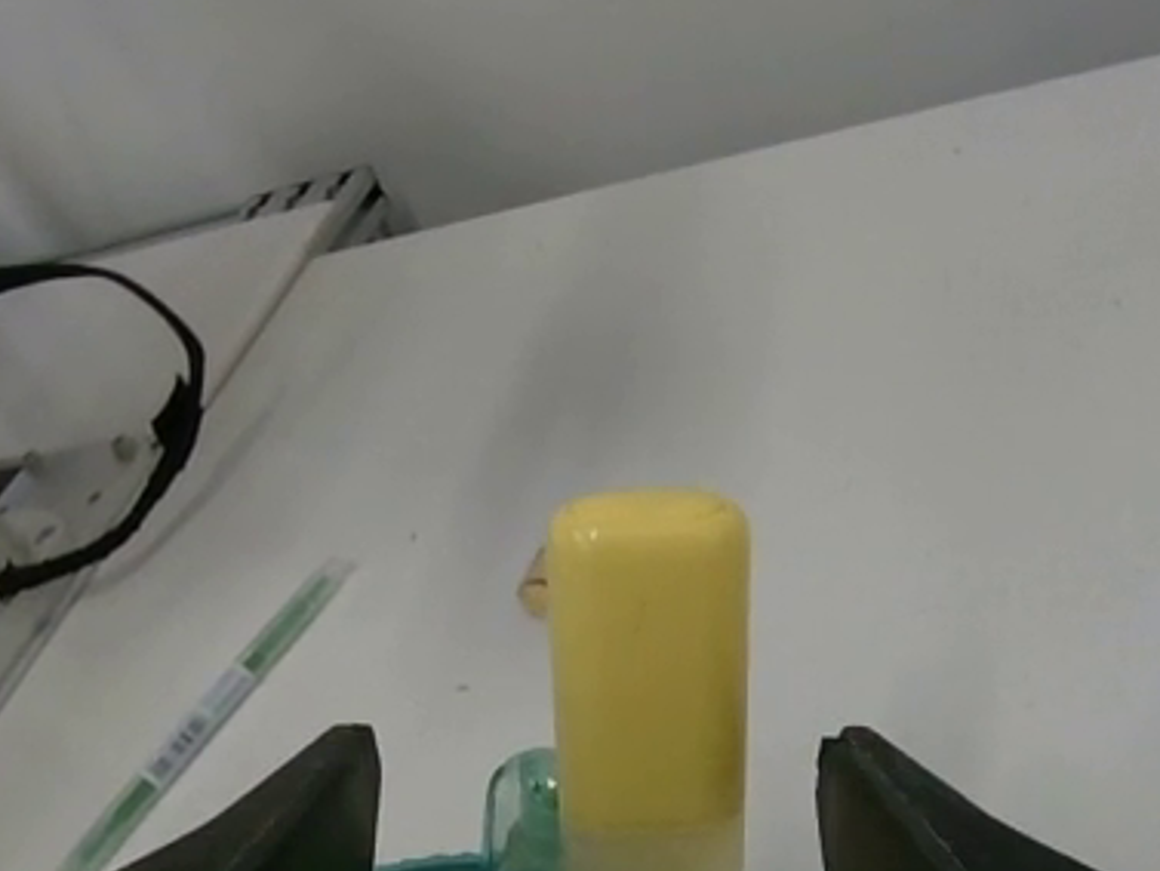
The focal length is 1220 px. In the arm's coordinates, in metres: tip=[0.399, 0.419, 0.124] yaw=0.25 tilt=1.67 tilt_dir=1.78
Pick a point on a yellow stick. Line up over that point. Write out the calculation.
Yellow stick: pixel (650, 854)
Where the gripper would land: (596, 763)
Error right in the picture ≈ 0.005 m
Error up in the picture ≈ -0.009 m
Picture right, in the arm's axes = (cos(yaw), sin(yaw)) = (cos(0.25), sin(0.25)) = (0.969, 0.247)
Picture up, in the arm's axes = (-sin(yaw), cos(yaw)) = (-0.247, 0.969)
Move = error right × picture right + error up × picture up = 0.005 × (0.969, 0.247) + (-0.009) × (-0.247, 0.969) = (0.007, -0.007) m
Target = tip + move = (0.399, 0.419) + (0.007, -0.007) = (0.406, 0.412) m
Length of the move = √(0.007² + (-0.007)²) = 0.010 m
Lined up before the move (within 0.02 m)? 0.010 < 0.02, so yes
